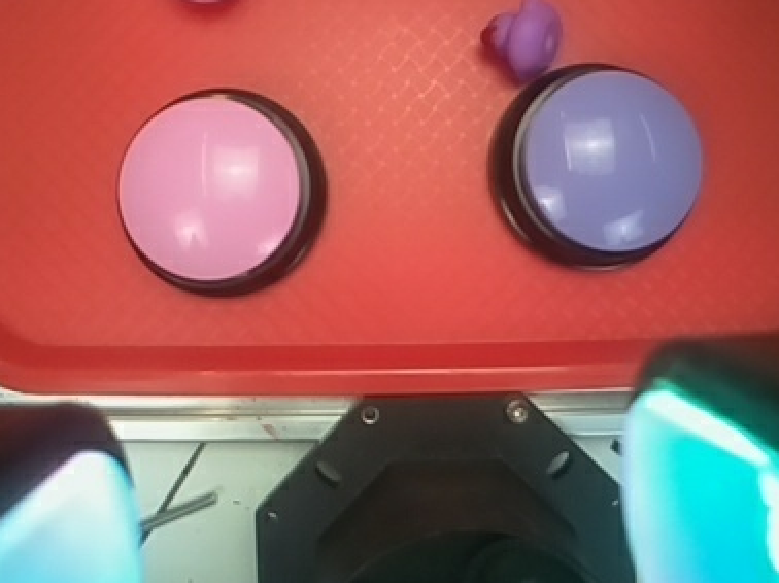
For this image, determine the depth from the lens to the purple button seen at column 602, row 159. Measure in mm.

Approx. 261 millimetres

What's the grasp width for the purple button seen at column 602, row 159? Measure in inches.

Approx. 2.9 inches

